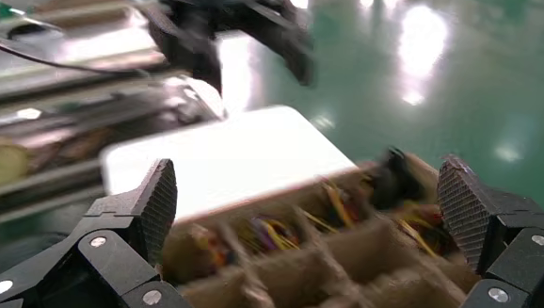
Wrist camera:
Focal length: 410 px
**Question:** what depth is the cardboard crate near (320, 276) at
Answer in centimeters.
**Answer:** 49.3

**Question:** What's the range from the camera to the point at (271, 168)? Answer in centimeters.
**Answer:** 102.2

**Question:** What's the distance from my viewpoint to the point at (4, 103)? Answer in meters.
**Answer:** 1.292

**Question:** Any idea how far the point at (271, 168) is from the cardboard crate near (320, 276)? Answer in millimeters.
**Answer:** 544

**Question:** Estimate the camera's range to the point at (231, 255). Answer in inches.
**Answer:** 19.2

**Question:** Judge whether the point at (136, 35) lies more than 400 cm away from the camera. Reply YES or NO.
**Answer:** NO.

